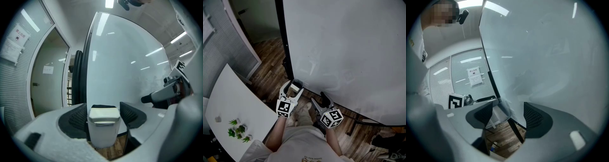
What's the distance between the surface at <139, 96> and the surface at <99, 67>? Approximately 19.0 cm.
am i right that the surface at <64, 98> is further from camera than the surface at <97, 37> Yes.
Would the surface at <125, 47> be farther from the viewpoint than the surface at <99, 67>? Yes.
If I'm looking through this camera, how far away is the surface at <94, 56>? Approximately 14.3 cm.
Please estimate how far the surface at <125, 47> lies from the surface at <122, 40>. Approximately 3.9 cm.
